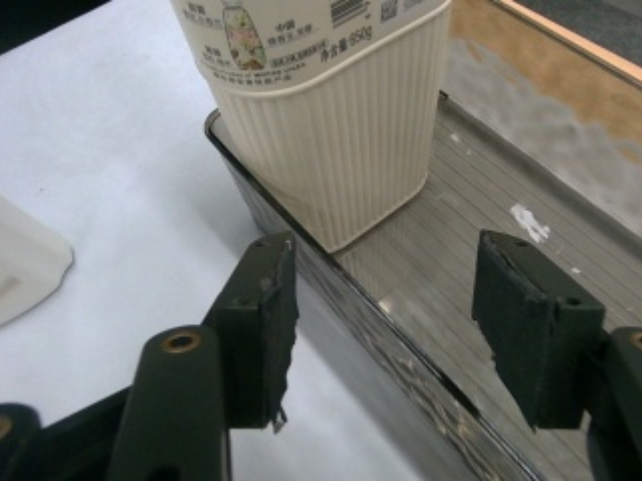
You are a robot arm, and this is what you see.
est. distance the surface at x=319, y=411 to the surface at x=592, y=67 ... 20.0 cm
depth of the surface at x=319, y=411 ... 20.0 cm
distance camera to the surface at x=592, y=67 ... 18.8 cm
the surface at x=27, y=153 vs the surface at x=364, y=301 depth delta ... 15.9 cm
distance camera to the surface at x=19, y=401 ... 22.4 cm
